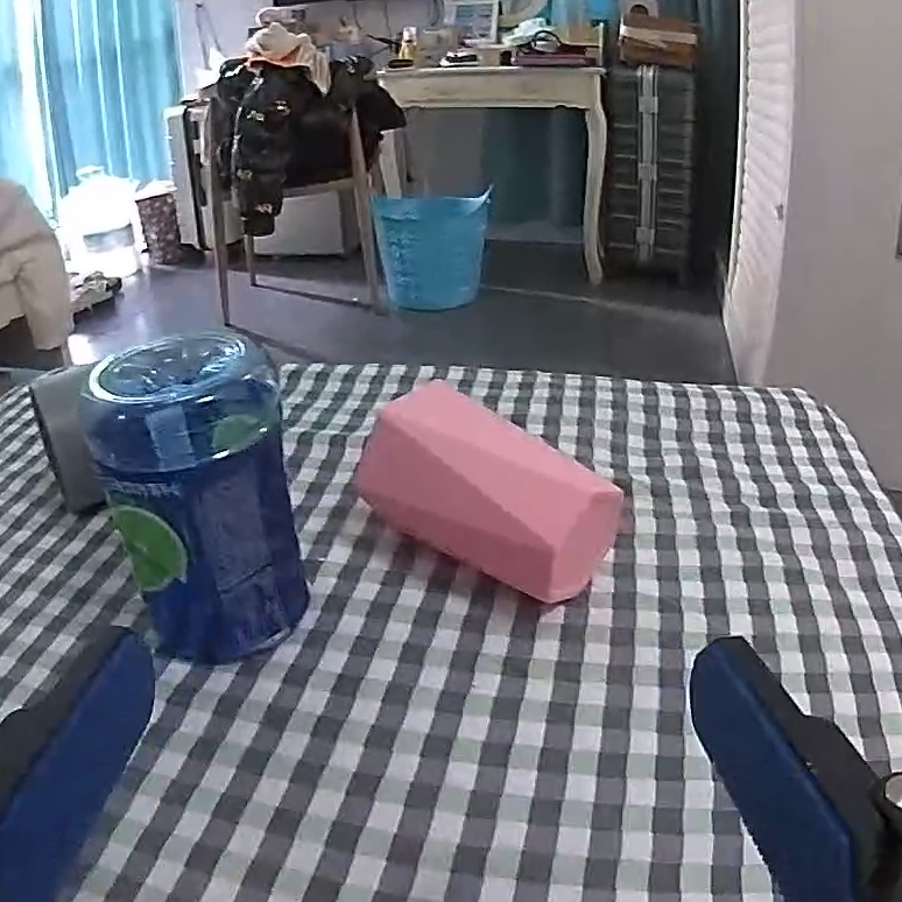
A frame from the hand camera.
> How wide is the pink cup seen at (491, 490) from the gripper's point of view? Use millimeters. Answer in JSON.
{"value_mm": 58}
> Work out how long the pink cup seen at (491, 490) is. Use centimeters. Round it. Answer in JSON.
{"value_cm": 11}
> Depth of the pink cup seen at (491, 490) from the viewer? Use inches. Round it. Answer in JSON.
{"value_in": 11}
